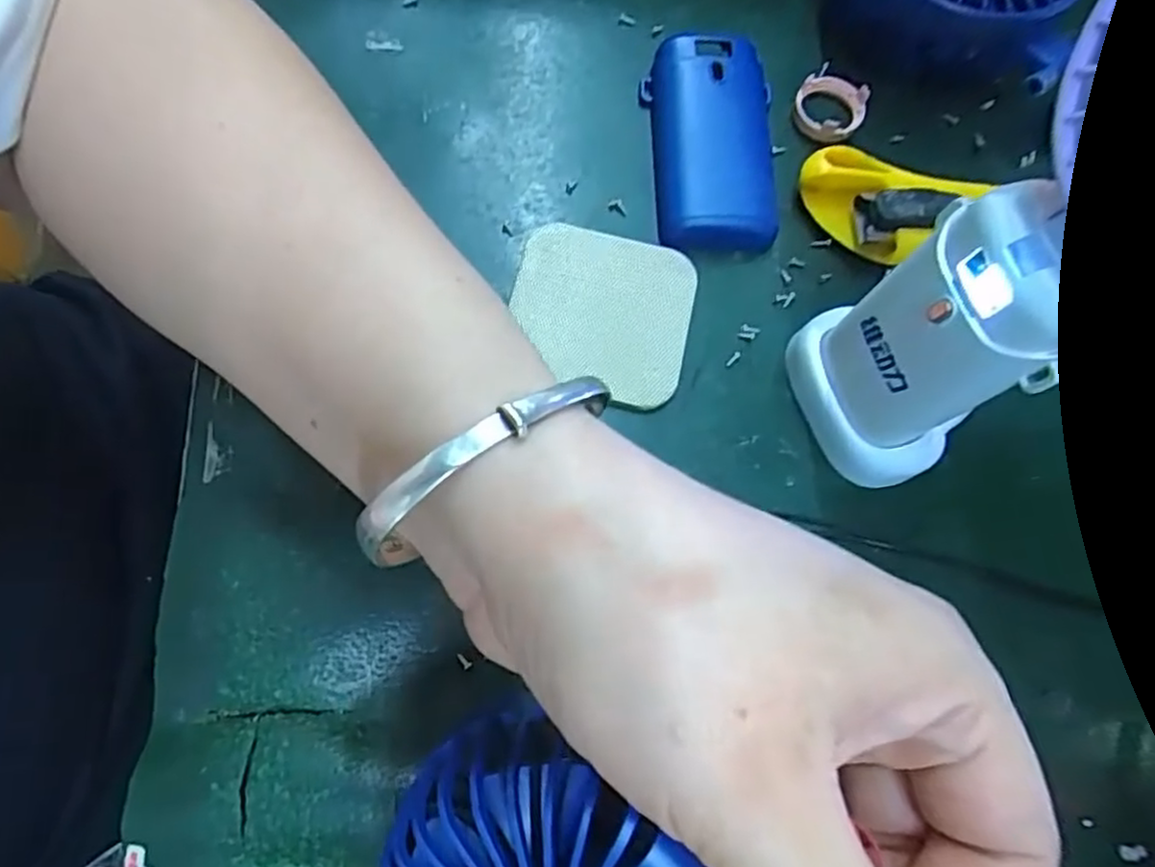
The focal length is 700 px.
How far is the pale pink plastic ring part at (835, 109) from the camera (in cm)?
28.4
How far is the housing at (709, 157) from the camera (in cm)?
27.4
